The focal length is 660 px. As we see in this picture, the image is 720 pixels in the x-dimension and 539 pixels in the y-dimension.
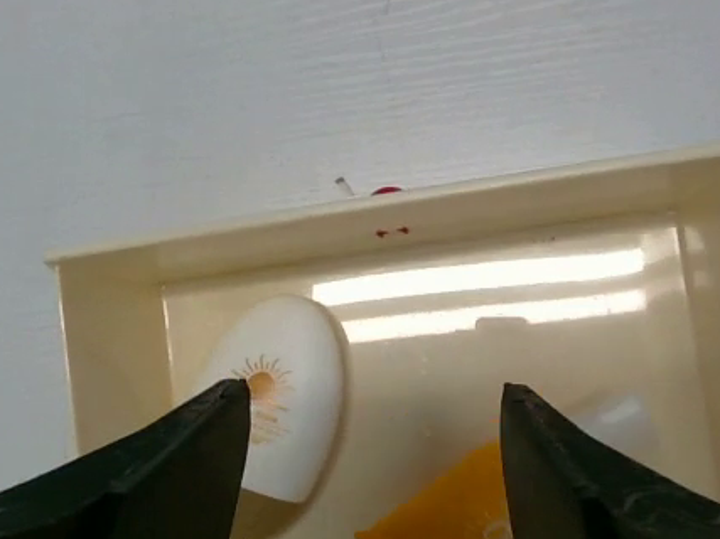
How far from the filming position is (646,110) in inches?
10.38

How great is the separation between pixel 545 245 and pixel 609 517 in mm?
200

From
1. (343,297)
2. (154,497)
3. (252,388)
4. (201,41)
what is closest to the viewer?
(154,497)

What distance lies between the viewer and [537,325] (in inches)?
10.24

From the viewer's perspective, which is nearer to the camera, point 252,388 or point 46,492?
point 46,492

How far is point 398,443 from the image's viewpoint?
10.46 inches

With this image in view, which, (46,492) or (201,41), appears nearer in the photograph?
(46,492)

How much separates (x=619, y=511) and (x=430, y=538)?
0.196m

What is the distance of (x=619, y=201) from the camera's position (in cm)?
23.1

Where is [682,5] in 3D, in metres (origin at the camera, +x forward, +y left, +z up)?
(0.265, -0.129, 0.106)

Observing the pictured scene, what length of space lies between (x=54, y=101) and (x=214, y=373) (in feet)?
0.500

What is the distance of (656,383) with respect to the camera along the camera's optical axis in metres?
0.249

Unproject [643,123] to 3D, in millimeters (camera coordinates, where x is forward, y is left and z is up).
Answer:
(263, -114, 58)

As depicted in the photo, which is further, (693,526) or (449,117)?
(449,117)

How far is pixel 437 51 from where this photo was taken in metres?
0.282

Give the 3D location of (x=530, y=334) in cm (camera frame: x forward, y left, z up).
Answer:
(26.0, -6.8, -2.6)

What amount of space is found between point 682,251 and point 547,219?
0.184 ft

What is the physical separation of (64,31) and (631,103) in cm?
25.3

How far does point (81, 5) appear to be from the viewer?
1.039ft

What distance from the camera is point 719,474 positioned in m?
0.238

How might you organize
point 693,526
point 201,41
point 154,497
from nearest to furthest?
point 693,526
point 154,497
point 201,41

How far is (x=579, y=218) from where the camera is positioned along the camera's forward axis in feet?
0.817

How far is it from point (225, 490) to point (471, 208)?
0.129 m
